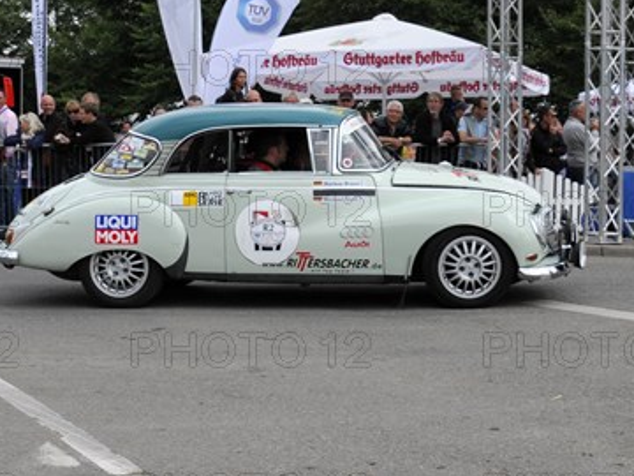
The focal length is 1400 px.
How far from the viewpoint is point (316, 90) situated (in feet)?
72.6

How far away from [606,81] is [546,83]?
4.33m

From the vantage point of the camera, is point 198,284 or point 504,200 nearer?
point 504,200

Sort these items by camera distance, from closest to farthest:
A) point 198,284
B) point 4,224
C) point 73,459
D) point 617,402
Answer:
point 73,459
point 617,402
point 198,284
point 4,224

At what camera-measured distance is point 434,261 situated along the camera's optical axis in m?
11.8

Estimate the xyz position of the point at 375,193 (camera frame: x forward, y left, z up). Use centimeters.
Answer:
(1181, -50, 38)

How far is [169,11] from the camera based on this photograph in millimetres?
20585

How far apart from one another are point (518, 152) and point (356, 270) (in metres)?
8.08

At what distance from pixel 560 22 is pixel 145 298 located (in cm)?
3206

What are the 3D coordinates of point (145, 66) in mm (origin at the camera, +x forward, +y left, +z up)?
(50303, 6155, 6154)

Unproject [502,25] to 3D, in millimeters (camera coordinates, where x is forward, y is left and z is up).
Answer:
(19409, -2561, 2926)

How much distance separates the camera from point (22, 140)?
1832 cm

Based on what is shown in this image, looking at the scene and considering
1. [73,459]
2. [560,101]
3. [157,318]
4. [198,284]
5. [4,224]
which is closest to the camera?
[73,459]

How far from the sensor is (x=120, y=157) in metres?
12.2

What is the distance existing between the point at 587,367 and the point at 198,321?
3.50 meters

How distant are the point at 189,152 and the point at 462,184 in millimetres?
2348

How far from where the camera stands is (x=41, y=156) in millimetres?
18245

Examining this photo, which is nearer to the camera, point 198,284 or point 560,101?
point 198,284

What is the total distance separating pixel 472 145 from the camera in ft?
63.3

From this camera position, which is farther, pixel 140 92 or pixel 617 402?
pixel 140 92

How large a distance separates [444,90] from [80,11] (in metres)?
51.9

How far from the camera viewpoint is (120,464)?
6525mm

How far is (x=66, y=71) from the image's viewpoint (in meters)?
56.9
